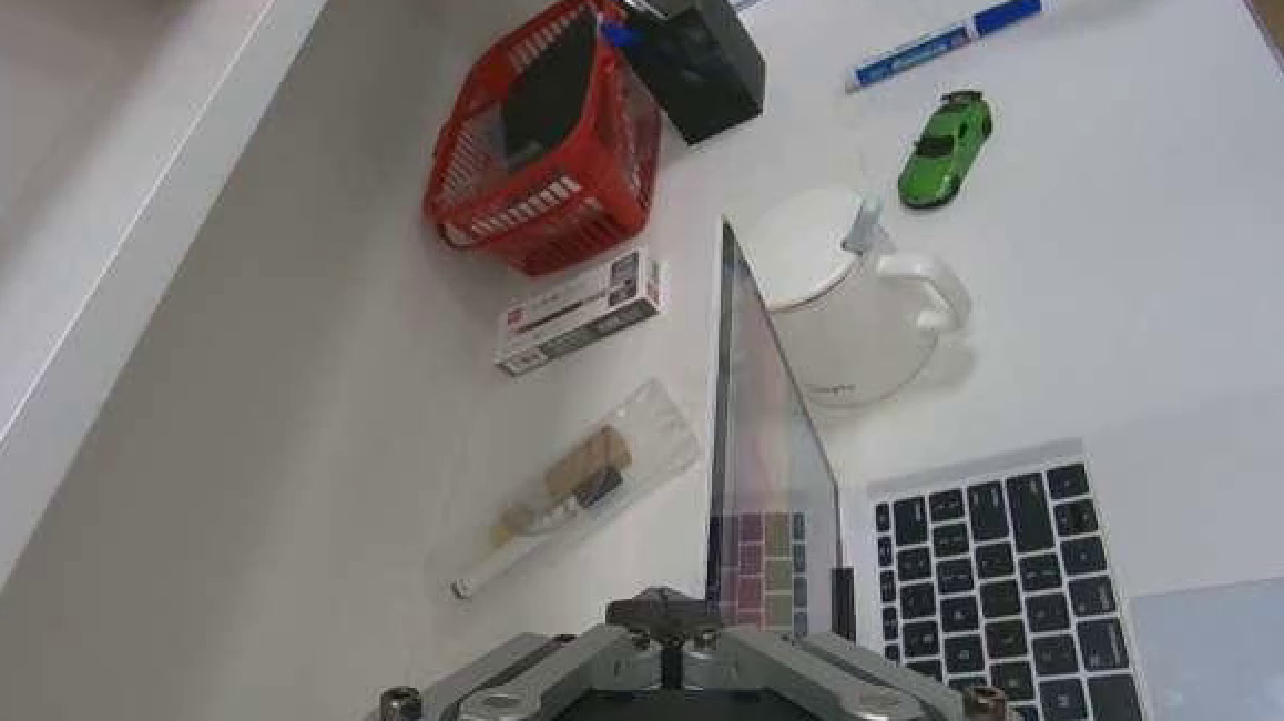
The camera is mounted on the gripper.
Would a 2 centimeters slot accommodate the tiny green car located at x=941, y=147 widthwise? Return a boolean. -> False
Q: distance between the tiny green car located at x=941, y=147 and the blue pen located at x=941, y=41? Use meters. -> 0.131 meters.
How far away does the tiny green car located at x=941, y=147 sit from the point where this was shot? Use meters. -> 0.545 meters.
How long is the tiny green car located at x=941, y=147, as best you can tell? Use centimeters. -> 8.4 centimeters.
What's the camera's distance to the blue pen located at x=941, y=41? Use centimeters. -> 62.3 centimeters.
